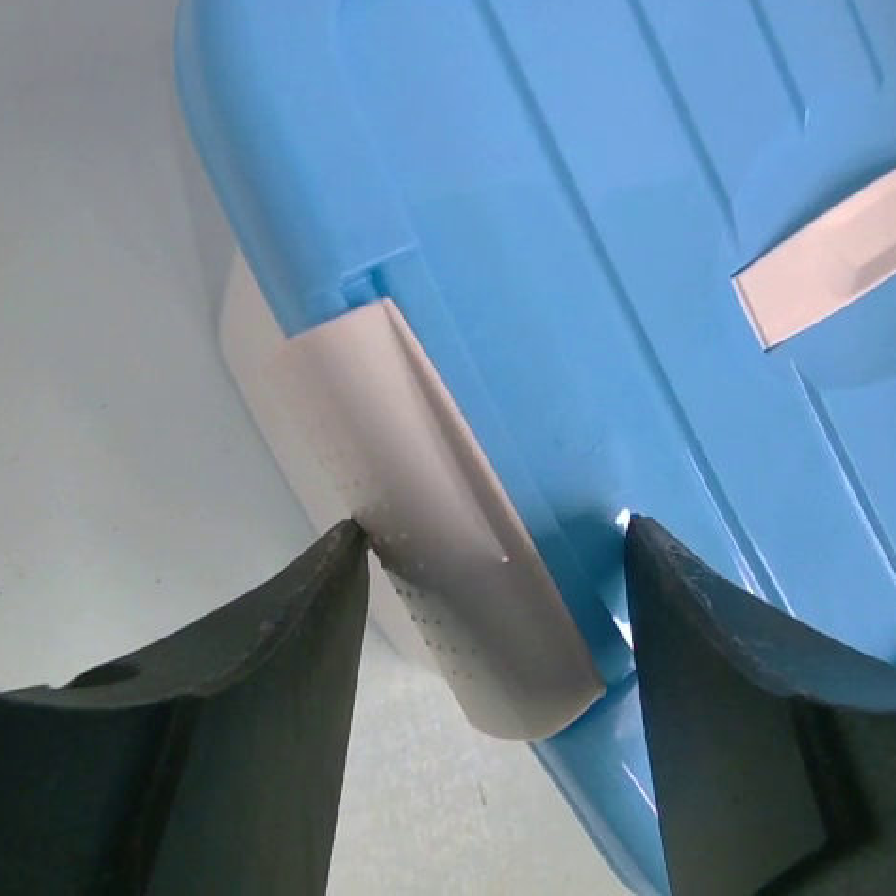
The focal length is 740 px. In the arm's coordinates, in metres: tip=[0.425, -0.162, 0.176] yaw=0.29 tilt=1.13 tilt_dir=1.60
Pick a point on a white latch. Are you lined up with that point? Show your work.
White latch: pixel (448, 559)
Going straight down, the gripper lands at: (499, 536)
Error right in the image ≈ -0.017 m
Error up in the image ≈ -0.005 m
Image right, in the arm's axes = (cos(yaw), sin(yaw)) = (cos(0.29), sin(0.29)) = (0.958, 0.286)
Image up, in the arm's axes = (-sin(yaw), cos(yaw)) = (-0.286, 0.958)
Move = error right × image right + error up × image up = -0.017 × (0.958, 0.286) + (-0.005) × (-0.286, 0.958) = (-0.015, -0.010) m
Goal = tip + move = (0.425, -0.162) + (-0.015, -0.010) = (0.410, -0.172) m
Length of the move = √((-0.015)² + (-0.010)²) = 0.018 m
Lined up (within 0.02 m)? 0.018 < 0.02, so yes
